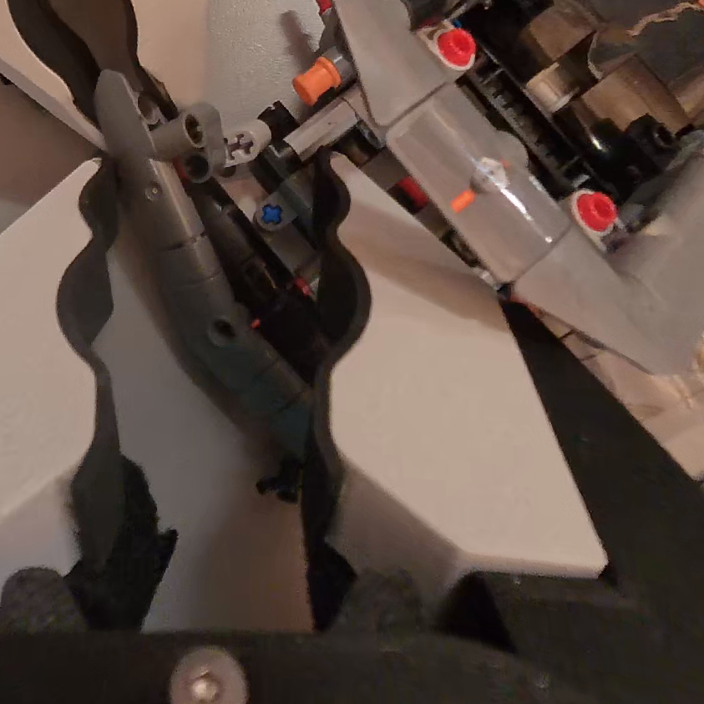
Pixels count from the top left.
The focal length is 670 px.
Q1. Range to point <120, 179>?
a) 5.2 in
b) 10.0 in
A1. a

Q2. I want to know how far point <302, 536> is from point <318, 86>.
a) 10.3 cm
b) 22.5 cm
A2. a

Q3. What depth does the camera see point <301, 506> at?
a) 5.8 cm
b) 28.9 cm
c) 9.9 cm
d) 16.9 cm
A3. d

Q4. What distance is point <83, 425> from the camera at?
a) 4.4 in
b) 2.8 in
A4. b

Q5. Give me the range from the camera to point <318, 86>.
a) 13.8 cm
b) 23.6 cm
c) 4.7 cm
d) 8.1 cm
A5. a

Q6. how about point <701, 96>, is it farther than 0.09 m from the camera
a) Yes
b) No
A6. a

